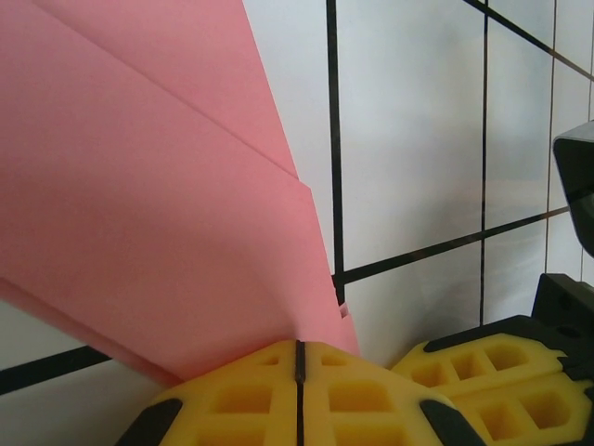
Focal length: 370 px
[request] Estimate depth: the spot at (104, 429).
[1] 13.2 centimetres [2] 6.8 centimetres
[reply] 2
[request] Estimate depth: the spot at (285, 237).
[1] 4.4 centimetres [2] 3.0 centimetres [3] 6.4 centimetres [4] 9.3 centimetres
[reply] 4
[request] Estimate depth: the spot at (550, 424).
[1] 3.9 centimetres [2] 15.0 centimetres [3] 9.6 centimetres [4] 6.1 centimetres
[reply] 3
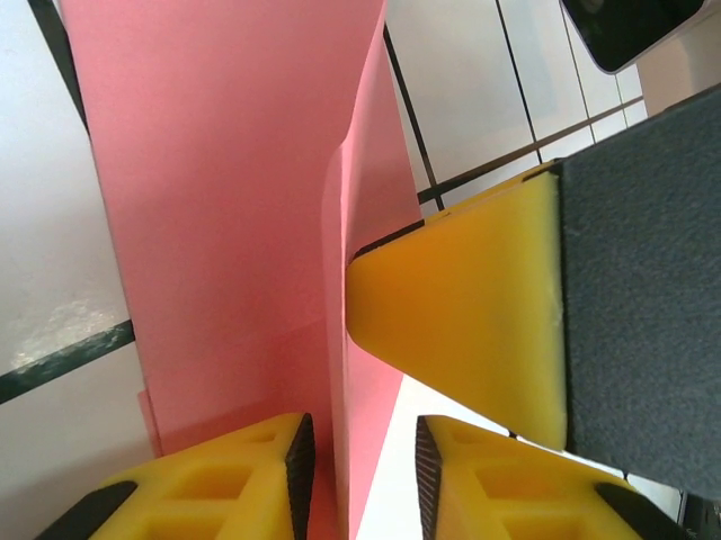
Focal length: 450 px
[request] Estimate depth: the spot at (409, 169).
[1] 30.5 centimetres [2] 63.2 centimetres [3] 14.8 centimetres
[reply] 3
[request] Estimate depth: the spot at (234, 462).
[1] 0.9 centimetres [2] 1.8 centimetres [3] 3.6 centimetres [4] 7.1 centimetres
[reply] 4
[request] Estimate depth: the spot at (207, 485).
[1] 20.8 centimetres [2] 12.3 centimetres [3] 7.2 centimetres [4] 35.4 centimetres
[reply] 3
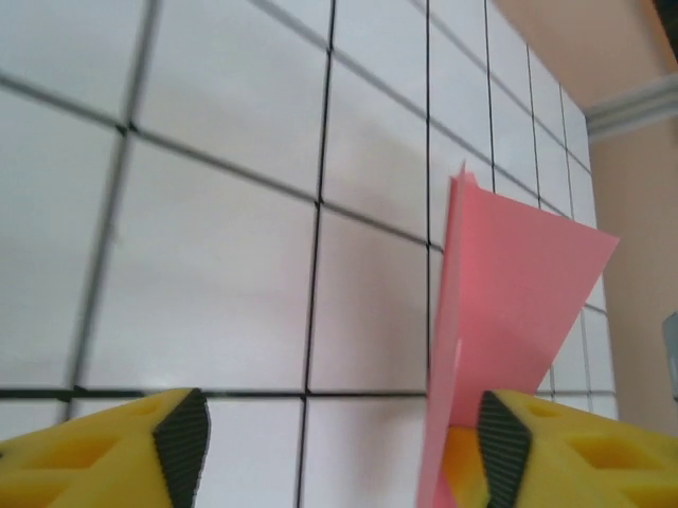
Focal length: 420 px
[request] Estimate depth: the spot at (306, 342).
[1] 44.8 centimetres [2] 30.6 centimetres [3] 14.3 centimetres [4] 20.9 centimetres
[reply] 4
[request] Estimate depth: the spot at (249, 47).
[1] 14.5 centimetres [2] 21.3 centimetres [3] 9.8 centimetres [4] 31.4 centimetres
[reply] 2
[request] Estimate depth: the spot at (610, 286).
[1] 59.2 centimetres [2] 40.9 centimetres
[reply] 1
